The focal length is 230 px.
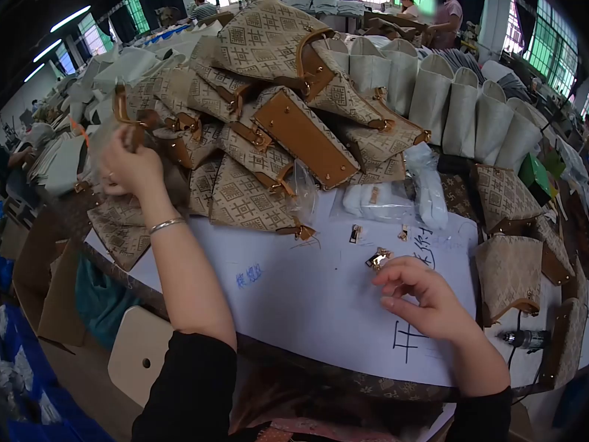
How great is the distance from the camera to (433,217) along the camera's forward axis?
14.87 inches

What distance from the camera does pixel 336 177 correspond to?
0.395 metres

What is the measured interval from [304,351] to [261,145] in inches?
12.89

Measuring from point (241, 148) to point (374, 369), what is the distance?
15.92 inches

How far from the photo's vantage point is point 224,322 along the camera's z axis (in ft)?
0.921

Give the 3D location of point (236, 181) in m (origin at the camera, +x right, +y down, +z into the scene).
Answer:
(-0.093, -0.065, 0.360)

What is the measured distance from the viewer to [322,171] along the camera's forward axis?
384mm

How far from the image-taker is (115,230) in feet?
1.212

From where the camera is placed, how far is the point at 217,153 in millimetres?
421

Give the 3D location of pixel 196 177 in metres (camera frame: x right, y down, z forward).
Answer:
(-0.177, -0.081, 0.383)

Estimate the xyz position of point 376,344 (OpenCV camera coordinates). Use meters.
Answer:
(0.131, 0.189, 0.301)

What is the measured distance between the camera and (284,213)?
391 mm

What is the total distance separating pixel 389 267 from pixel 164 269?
0.922 ft

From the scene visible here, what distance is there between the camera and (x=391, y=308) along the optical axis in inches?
9.05

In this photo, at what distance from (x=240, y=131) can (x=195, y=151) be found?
0.097 meters

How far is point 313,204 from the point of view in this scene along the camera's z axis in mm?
408

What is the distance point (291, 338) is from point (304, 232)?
0.600ft

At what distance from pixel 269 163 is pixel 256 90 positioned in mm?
123
